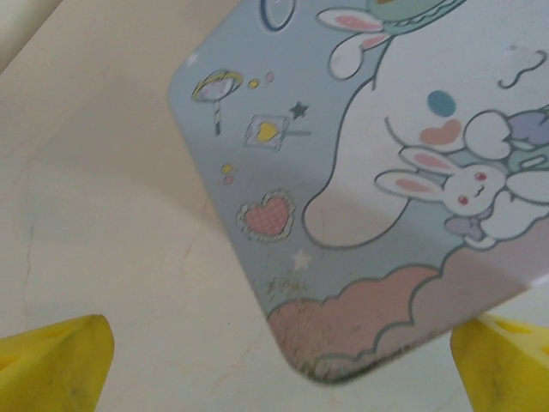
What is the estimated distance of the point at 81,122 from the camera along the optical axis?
0.300 m

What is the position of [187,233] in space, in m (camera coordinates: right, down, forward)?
(-0.056, 0.018, 0.216)

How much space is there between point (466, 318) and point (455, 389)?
0.271 feet

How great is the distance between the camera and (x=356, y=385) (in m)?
0.152

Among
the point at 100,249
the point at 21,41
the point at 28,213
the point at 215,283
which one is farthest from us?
the point at 21,41

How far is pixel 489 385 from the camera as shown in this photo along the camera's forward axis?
7.8cm

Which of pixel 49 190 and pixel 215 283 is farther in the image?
pixel 49 190

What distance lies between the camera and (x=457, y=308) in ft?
0.247

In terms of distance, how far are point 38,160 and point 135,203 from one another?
0.160m

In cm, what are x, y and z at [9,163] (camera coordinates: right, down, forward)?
(-28.4, -4.5, 35.6)

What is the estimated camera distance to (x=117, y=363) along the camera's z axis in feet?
0.749

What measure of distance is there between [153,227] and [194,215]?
0.124 feet

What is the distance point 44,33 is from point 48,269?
10.41 inches

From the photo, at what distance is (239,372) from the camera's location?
0.182 metres

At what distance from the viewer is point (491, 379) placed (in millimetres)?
78

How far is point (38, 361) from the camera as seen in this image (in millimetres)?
68

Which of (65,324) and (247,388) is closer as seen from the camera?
(65,324)
